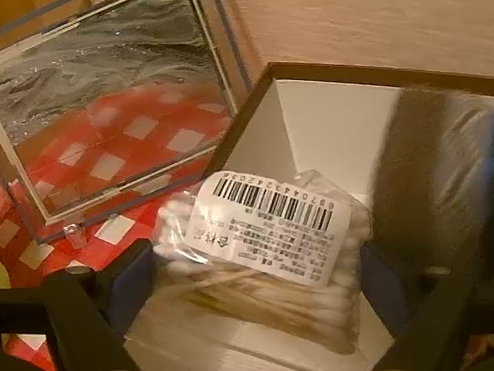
For the barcode label near [276, 228], the width is 2.7 cm.
Tip to tip, the barcode label near [276, 228] measures about 4.6 cm.
